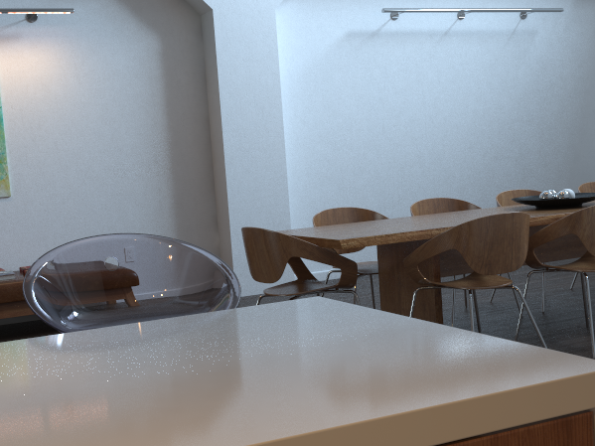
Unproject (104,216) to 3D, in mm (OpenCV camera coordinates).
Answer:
(-1681, -60, 7617)

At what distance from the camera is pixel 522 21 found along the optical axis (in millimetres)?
9568

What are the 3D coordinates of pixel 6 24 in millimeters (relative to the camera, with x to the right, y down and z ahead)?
(-2402, -1640, 7208)

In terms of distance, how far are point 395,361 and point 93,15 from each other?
677 cm

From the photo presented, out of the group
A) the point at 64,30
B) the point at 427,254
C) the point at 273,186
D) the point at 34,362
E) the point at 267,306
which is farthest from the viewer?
the point at 273,186

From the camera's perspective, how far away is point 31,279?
211 cm

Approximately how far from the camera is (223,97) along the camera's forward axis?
776 centimetres

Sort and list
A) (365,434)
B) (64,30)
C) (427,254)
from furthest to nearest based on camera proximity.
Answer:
1. (64,30)
2. (427,254)
3. (365,434)

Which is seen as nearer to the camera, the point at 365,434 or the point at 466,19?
the point at 365,434

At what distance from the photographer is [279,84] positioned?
7996 mm

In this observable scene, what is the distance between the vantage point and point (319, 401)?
1.14m

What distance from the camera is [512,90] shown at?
9.53m

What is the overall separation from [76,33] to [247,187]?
198 centimetres

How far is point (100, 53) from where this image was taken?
298 inches

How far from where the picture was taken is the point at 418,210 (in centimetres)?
635

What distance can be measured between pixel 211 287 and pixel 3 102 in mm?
5535

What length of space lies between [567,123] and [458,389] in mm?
9241

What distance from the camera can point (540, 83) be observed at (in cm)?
970

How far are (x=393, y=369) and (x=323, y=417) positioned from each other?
0.25 meters

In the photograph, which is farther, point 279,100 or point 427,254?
point 279,100

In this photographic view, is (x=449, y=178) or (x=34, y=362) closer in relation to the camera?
(x=34, y=362)

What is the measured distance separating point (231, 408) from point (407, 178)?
314 inches

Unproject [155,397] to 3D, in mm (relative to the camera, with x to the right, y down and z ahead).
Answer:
(-198, 244, 1217)
